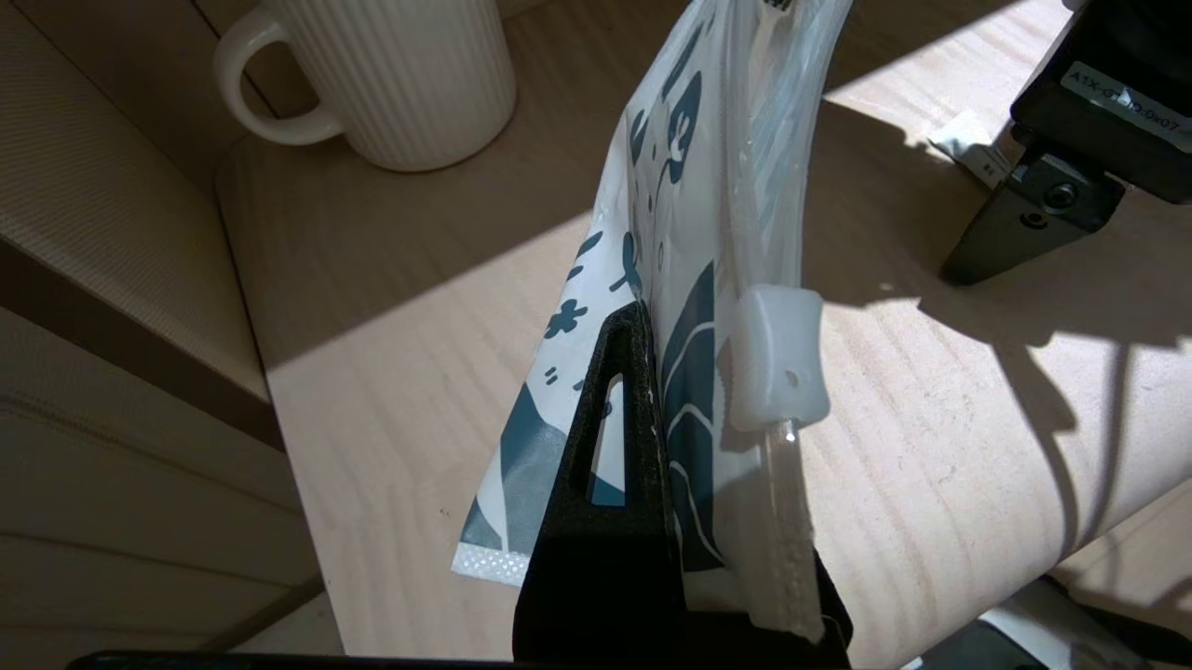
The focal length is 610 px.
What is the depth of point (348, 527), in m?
0.227
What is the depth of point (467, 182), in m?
0.292
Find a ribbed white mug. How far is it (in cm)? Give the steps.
Position in the image: (403, 59)
Edges: (219, 85), (514, 85)
Size in pixels = 514 - 219 = 295 px
True size: about 12.5 cm
Depth = focal length * true size / size in pixels = 610 * 12.5 / 295 = 25.8 cm
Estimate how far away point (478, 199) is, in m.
0.286
